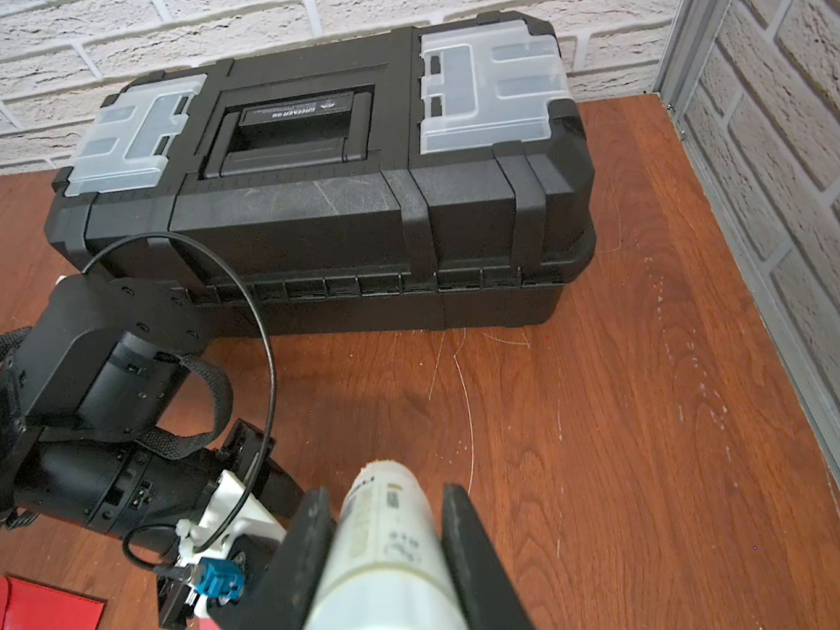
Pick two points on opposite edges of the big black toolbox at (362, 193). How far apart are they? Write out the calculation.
Real size: about 37.6 cm
Endpoints: (53, 246), (588, 155)
Size in pixels = sqrt((588 - 53)^2 + (246 - 155)^2) = 543 px
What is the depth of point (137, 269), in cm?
32.4
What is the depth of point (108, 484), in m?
0.199
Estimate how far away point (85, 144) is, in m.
0.336
